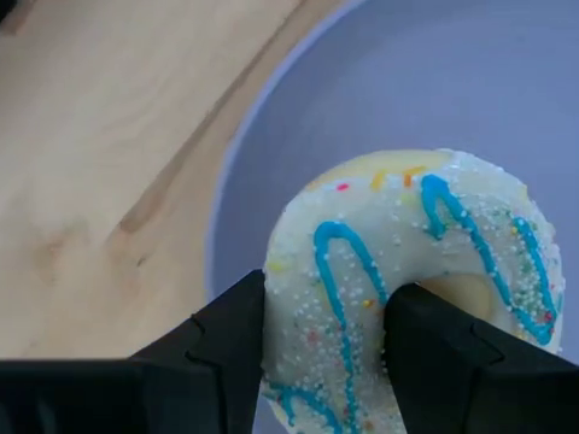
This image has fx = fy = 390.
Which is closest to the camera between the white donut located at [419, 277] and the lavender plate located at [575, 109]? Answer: white donut
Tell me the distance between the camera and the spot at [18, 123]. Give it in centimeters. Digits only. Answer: 16.0
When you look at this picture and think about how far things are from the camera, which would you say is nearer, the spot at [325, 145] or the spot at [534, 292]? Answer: spot at [534, 292]
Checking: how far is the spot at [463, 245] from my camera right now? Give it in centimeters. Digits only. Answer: 8.3
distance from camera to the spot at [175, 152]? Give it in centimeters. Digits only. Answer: 15.0
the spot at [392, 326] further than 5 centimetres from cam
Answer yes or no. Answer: yes
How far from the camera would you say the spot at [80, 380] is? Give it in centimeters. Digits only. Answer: 3.5
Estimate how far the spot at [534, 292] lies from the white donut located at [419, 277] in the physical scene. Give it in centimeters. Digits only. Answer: 2.7
